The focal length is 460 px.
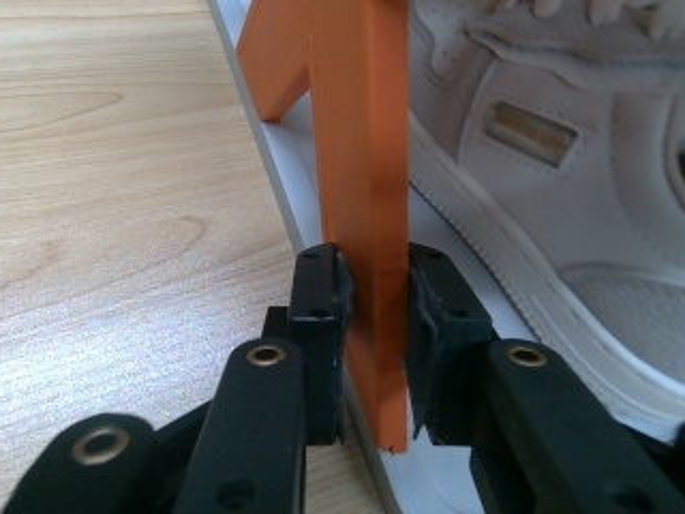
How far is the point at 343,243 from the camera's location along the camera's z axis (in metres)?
0.089

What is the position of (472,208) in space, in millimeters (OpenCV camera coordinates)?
(35, -13, 128)

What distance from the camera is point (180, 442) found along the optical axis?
62 millimetres

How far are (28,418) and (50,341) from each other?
1.9 centimetres

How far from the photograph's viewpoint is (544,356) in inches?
2.62

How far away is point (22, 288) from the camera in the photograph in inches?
4.73

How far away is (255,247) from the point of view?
14.0 centimetres

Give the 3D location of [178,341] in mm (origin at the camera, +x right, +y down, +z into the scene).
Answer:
(-43, 22, 121)

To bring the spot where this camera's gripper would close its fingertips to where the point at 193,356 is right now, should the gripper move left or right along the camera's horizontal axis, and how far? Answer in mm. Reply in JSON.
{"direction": "left", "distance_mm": 44}

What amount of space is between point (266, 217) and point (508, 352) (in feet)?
0.317

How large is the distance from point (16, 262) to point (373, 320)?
105mm

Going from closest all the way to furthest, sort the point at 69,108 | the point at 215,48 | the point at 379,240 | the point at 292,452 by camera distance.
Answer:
the point at 292,452
the point at 379,240
the point at 69,108
the point at 215,48

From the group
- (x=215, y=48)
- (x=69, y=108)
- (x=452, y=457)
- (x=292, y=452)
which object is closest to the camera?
(x=292, y=452)

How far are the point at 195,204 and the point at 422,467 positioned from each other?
99 millimetres

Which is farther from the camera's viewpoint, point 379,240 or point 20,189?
point 20,189

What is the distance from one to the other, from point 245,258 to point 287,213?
1.9 centimetres

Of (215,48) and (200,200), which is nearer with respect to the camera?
(200,200)

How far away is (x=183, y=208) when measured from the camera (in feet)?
0.467

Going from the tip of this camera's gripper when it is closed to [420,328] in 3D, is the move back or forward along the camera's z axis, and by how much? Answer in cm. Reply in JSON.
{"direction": "back", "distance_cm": 3.6}

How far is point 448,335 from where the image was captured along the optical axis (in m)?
0.068

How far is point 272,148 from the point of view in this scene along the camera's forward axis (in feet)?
0.486

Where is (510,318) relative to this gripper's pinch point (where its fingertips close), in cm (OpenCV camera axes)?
(3.6, 0.9, 0.4)

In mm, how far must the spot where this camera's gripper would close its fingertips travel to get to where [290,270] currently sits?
33

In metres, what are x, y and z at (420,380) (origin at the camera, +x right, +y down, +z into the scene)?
(0.013, 0.021, 0.081)

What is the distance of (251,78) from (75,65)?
70mm

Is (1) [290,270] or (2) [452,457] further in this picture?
(1) [290,270]

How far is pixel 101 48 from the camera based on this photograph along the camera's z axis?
0.174 meters
